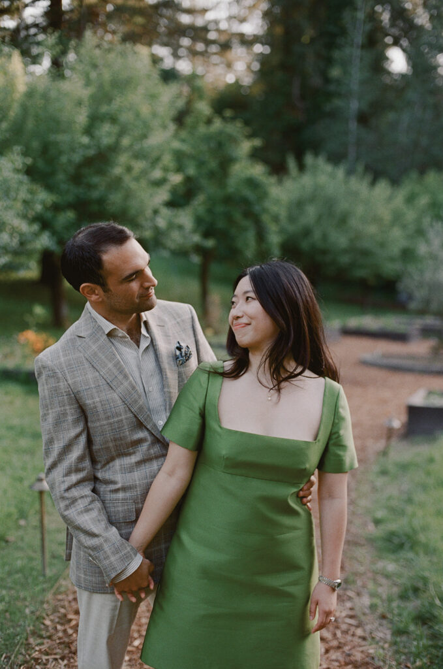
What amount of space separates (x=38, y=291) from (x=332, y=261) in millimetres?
11677

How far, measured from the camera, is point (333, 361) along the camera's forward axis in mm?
2121

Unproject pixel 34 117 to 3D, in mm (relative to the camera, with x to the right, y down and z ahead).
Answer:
(-3208, -3730, 9758)

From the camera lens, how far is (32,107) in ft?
31.4

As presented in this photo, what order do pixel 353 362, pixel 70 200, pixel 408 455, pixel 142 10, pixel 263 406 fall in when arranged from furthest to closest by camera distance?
pixel 353 362
pixel 70 200
pixel 142 10
pixel 408 455
pixel 263 406

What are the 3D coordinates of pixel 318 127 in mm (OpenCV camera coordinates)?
(5641, -12102, 33156)

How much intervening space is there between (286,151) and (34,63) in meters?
28.3

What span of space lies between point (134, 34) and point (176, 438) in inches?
417

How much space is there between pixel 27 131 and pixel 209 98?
54.7 feet

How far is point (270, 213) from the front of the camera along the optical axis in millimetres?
16797

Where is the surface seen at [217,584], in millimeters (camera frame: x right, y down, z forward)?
(-13, 834, 1897)

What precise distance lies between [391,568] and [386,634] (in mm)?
856

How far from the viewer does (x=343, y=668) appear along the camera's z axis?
308 cm

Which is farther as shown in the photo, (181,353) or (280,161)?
(280,161)

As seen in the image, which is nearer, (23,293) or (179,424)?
(179,424)

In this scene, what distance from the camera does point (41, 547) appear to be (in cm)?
390

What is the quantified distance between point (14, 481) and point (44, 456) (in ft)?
10.6

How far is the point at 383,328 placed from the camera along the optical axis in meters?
18.2

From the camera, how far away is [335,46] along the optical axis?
33.2m

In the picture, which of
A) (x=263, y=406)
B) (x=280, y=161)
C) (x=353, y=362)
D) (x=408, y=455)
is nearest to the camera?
(x=263, y=406)

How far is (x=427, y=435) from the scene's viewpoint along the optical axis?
7711mm

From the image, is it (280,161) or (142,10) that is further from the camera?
(280,161)

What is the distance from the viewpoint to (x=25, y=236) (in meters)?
9.32
